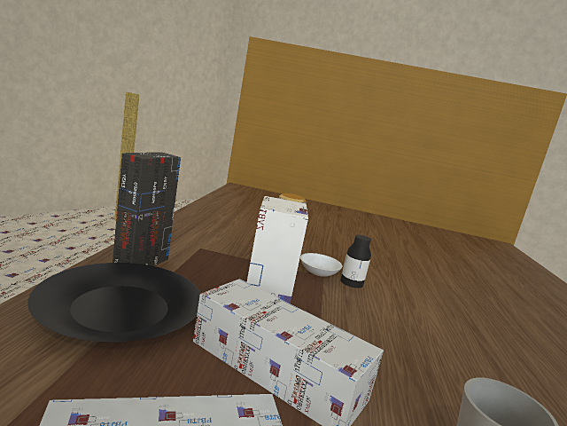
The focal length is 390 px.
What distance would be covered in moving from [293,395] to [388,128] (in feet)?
3.645

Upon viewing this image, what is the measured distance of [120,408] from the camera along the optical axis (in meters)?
0.361

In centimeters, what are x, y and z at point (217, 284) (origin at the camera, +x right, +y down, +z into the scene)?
(-10.7, 11.6, 64.1)

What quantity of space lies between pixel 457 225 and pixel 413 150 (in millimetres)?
310

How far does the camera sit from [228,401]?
0.395 meters

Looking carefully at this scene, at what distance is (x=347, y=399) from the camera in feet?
1.208

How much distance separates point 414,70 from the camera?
1.294m

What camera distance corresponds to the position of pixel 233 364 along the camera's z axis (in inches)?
17.54

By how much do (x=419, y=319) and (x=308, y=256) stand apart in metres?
0.241

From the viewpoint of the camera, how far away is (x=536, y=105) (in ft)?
4.149

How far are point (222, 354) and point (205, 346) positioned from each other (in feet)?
0.092

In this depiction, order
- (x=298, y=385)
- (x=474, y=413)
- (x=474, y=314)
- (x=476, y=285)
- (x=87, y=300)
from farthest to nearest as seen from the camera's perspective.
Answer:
(x=476, y=285) → (x=474, y=314) → (x=87, y=300) → (x=298, y=385) → (x=474, y=413)

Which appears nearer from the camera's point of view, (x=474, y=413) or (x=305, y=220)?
(x=474, y=413)

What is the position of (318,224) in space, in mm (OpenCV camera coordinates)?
(100, 34, 1121)

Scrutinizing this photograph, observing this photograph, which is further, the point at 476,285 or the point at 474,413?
the point at 476,285

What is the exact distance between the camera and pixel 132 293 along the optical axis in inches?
21.85

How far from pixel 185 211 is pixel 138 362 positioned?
60.4cm

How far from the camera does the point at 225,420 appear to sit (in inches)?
14.63

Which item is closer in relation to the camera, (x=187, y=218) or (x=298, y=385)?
(x=298, y=385)

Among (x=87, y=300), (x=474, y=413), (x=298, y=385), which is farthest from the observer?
(x=87, y=300)

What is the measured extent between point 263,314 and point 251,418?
0.105 meters

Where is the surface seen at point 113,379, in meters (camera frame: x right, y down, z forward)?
(-0.170, 0.167, 0.395)

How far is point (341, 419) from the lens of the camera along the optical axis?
37.4 cm
